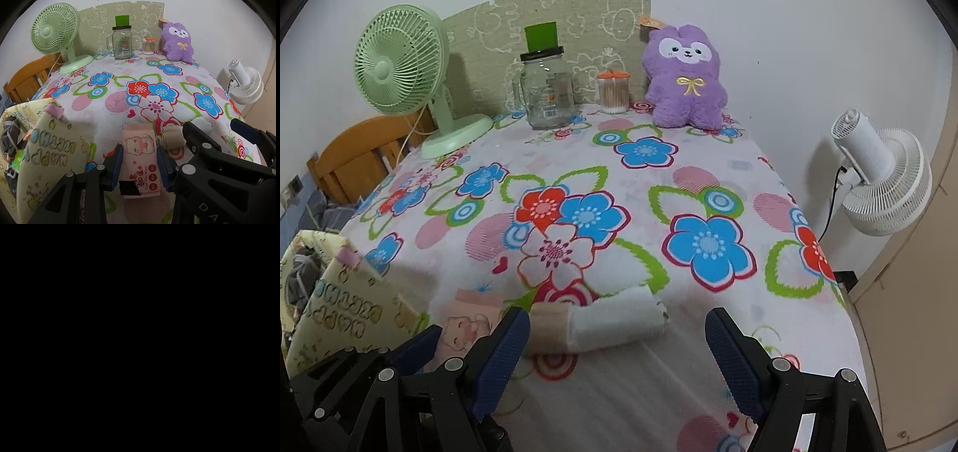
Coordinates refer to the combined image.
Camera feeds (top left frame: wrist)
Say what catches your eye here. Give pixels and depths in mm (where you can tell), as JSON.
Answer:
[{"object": "orange lid", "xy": [149, 38], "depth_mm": 332}, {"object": "black lid", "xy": [121, 28]}, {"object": "pale green desk fan", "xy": [57, 39]}, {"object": "cat drawing", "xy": [140, 152], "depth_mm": 118}, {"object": "gold bow", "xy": [183, 45], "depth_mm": 317}, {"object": "white circulator fan", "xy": [246, 83]}]

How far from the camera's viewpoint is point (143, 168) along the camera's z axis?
4.20 inches

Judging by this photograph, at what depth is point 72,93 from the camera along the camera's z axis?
238 mm

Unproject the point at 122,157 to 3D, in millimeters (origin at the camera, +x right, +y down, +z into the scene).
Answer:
(-18, 41, 113)

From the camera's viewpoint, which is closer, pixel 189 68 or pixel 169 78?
pixel 169 78

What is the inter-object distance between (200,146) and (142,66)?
0.322 meters

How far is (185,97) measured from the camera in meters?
0.219

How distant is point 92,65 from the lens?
0.352 metres

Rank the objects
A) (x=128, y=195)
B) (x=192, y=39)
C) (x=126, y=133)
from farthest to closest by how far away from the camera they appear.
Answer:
(x=192, y=39)
(x=126, y=133)
(x=128, y=195)

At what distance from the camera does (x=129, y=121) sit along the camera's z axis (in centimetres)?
17.8

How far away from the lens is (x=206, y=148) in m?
0.062

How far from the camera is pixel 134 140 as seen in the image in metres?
0.126

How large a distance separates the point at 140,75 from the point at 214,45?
0.556m

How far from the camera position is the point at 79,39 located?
36.3 cm

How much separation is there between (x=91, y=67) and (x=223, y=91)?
1.540 ft

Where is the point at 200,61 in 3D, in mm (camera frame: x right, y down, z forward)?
(369, -351, 488)

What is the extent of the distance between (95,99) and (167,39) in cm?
37.5

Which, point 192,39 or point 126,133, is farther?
point 192,39
